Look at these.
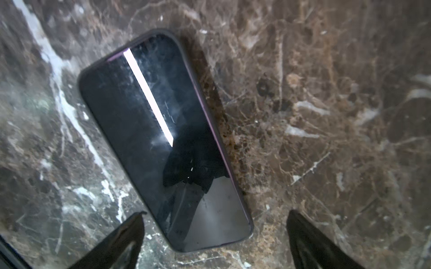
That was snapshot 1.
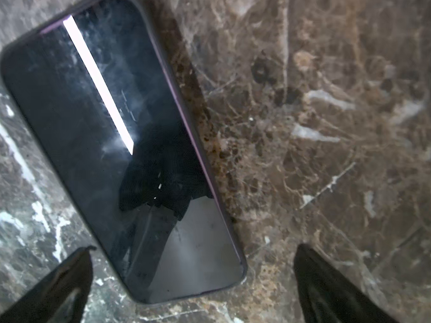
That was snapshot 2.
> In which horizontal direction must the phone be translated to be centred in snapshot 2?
right
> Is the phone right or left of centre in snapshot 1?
left
